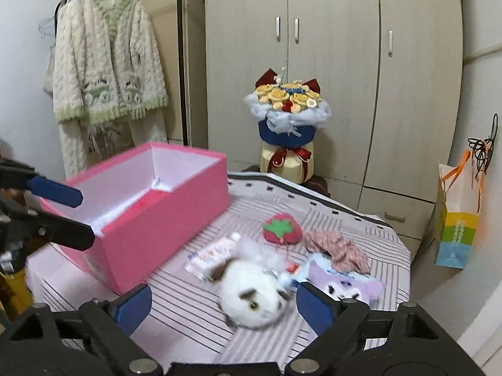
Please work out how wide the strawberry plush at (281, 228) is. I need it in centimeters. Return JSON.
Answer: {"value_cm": 6.6}
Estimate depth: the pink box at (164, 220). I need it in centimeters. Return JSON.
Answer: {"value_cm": 39.7}
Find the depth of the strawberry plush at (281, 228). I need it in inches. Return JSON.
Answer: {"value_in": 17.5}
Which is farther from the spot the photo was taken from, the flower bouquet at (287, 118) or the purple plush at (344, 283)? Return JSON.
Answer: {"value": "flower bouquet"}
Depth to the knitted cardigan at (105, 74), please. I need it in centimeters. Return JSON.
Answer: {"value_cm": 97.4}
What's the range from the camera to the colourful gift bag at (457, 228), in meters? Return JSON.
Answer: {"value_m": 0.520}
